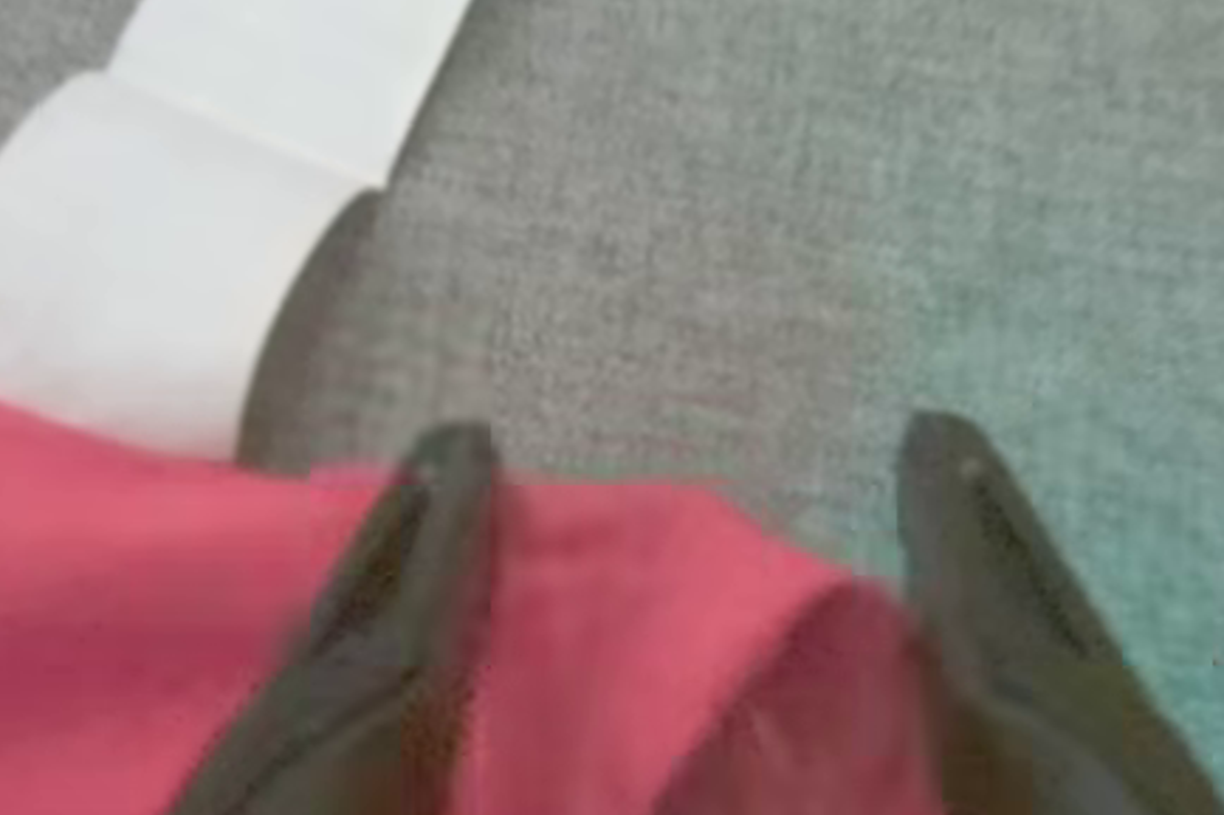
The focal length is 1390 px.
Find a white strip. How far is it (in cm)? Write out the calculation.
Position in the image: (176, 176)
Endpoints: (121, 34), (382, 185)
Span in pixels = √((382 - 121)² + (185 - 34)²) = 302 px
Actual span ≈ 2.5 cm
Depth = focal length · actual span / span in pixels = 1390 · 2.5 / 302 = 11.5 cm
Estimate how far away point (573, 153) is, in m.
0.116
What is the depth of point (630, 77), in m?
0.119
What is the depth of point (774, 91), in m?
0.120
